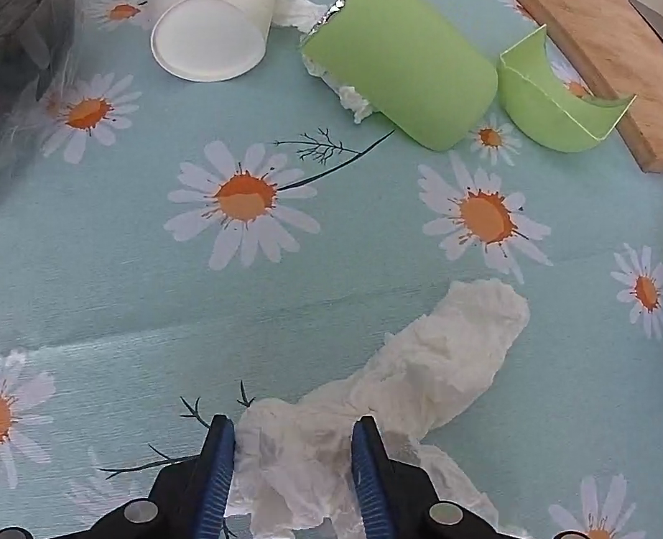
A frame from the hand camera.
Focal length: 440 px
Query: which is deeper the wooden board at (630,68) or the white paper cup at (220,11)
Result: the wooden board
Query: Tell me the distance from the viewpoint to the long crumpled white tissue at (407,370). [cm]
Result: 13.3 centimeters
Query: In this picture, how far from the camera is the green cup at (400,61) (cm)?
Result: 17.5 centimeters
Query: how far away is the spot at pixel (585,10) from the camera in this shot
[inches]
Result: 11.9 inches
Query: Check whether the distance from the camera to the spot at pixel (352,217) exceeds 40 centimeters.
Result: nope
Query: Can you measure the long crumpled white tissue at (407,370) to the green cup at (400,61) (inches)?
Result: 5.0 inches
